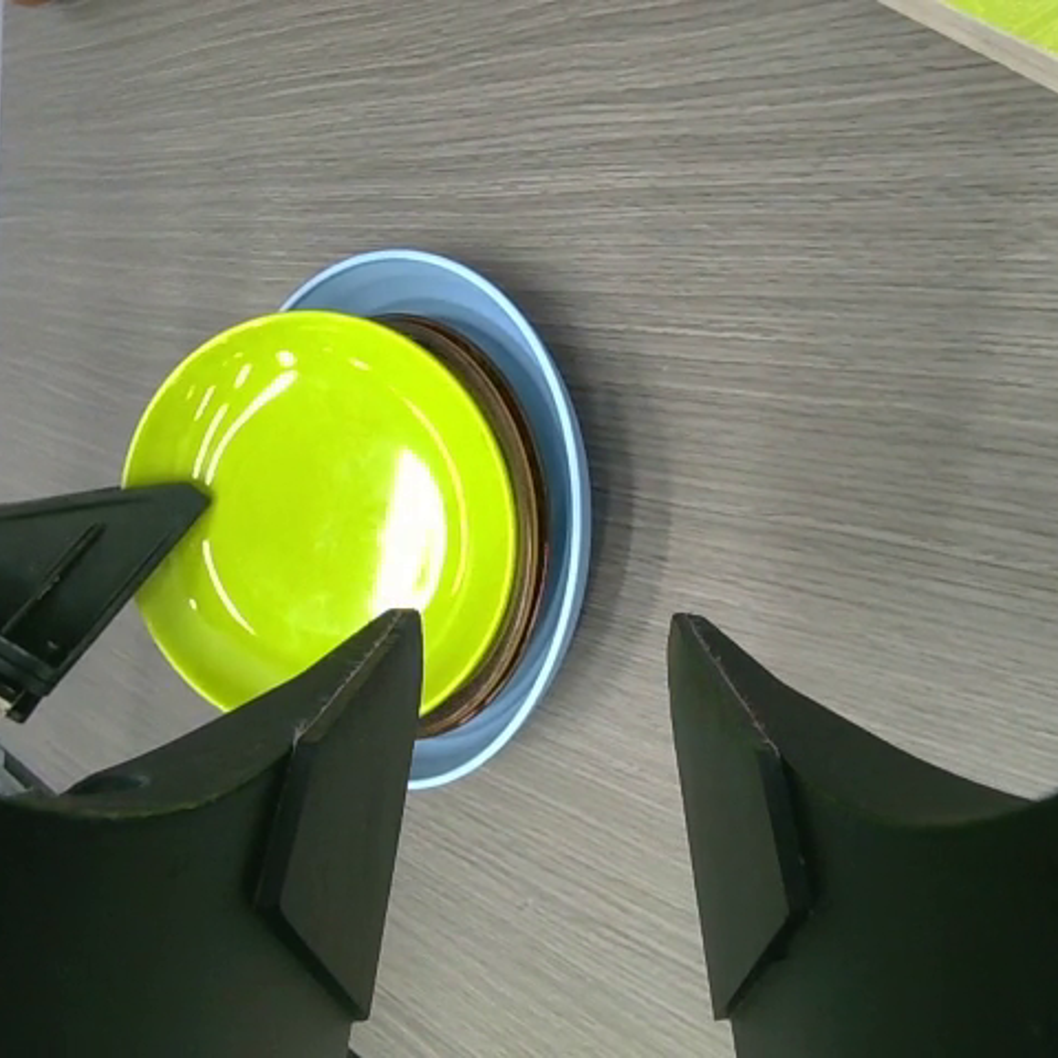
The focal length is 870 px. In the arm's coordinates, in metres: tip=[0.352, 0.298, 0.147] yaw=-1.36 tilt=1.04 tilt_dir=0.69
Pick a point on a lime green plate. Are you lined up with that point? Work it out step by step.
Lime green plate: pixel (344, 457)
Spot straight below the gripper: (816, 591)
Error right in the image: about -0.161 m
Error up in the image: about 0.044 m
Image right, in the arm's axes = (cos(yaw), sin(yaw)) = (cos(-1.36), sin(-1.36)) = (0.209, -0.978)
Image up, in the arm's axes = (-sin(yaw), cos(yaw)) = (0.978, 0.209)
Move = error right * image right + error up * image up = -0.161 * (0.209, -0.978) + 0.044 * (0.978, 0.209) = (0.009, 0.167) m
Target = tip + move = (0.352, 0.298) + (0.009, 0.167) = (0.361, 0.465) m
Distance to move = sqrt(0.009^2 + 0.167^2) = 0.167 m
Lined up (within 0.02 m)? 0.167 >= 0.02, so no
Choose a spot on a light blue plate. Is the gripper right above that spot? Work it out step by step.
Light blue plate: pixel (389, 281)
Spot straight below the gripper: (816, 591)
Error right in the image: about -0.153 m
Error up in the image: about 0.110 m
Image right, in the arm's axes = (cos(yaw), sin(yaw)) = (cos(-1.36), sin(-1.36)) = (0.209, -0.978)
Image up, in the arm's axes = (-sin(yaw), cos(yaw)) = (0.978, 0.209)
Move = error right * image right + error up * image up = -0.153 * (0.209, -0.978) + 0.110 * (0.978, 0.209) = (0.076, 0.173) m
Target = tip + move = (0.352, 0.298) + (0.076, 0.173) = (0.428, 0.471) m
Distance to move = sqrt(0.076^2 + 0.173^2) = 0.189 m
Lined up (within 0.02 m)? 0.189 >= 0.02, so no
